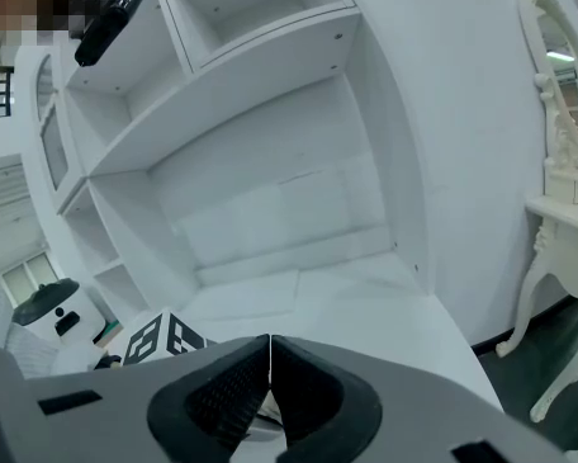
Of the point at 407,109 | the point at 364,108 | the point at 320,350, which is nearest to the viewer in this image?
the point at 320,350

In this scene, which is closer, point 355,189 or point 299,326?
point 299,326

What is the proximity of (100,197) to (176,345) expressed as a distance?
53.0 cm

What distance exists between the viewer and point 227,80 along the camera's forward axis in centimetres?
30.6

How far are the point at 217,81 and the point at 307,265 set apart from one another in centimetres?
52.6

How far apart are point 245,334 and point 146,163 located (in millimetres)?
603

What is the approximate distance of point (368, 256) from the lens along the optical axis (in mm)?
550

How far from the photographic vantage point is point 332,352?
8.2 cm

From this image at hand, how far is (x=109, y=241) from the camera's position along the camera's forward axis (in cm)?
58.9

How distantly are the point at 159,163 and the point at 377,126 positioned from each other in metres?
0.673

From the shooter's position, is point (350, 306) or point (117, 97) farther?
point (117, 97)

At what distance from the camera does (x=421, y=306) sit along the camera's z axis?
31.6 centimetres

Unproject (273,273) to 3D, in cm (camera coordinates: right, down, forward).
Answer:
(-5.2, 13.9, 62.3)

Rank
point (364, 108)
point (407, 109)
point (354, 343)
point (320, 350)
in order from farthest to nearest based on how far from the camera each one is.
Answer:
point (364, 108) > point (354, 343) > point (407, 109) > point (320, 350)

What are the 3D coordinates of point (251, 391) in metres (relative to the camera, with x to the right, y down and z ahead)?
(-0.018, 0.081, 0.077)

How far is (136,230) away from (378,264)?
0.719 metres

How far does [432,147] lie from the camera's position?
0.849 ft

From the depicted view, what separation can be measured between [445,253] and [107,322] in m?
1.732

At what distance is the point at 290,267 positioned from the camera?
1.987 ft

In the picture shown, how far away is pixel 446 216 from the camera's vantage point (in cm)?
30.6

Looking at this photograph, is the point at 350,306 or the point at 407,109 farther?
the point at 350,306

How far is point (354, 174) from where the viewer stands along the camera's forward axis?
0.510 meters

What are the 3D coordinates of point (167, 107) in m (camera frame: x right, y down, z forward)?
(-0.229, -0.248, 0.298)
